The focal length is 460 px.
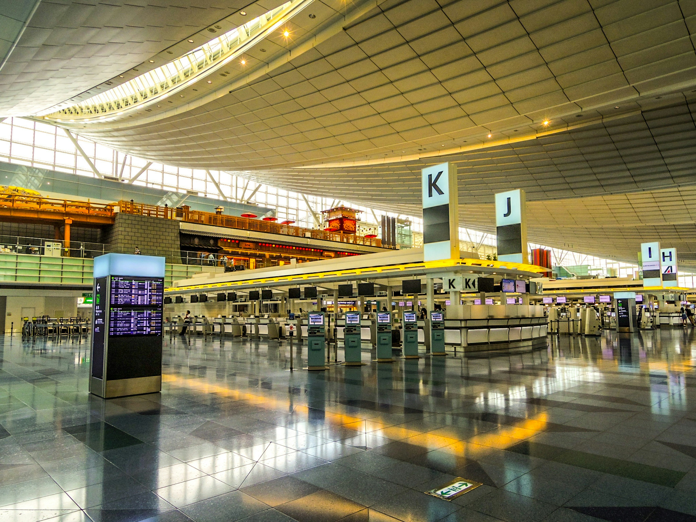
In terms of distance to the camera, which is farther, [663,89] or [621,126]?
[621,126]

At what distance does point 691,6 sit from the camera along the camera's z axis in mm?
13562

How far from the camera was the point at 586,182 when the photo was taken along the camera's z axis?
30328mm

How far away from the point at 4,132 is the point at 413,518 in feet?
150

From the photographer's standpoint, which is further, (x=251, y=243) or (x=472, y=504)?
(x=251, y=243)

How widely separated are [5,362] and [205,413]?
391 inches

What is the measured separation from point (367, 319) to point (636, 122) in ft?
53.8

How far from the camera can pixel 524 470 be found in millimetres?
3904

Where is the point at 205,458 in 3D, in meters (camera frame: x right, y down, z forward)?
(-1.34, 1.86, 4.29)

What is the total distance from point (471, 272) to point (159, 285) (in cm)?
1078

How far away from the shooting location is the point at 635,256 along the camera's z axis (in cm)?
6128

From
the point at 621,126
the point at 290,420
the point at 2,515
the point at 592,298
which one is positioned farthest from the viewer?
the point at 592,298

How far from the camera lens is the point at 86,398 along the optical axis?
24.6 ft

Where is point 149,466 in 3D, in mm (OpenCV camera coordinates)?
(-1777, 1844, 4090)

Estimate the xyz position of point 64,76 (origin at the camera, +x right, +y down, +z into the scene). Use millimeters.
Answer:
(-8852, -5778, 14234)

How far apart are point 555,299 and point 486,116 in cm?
1382

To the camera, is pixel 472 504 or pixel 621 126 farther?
pixel 621 126

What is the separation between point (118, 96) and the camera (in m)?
31.1

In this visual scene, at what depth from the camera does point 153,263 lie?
27.1 ft

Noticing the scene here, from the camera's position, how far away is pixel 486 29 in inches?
634

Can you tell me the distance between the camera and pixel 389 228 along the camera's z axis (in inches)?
2119

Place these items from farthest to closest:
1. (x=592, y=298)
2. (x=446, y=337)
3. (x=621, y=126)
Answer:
(x=592, y=298) → (x=621, y=126) → (x=446, y=337)

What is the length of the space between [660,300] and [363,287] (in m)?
32.0
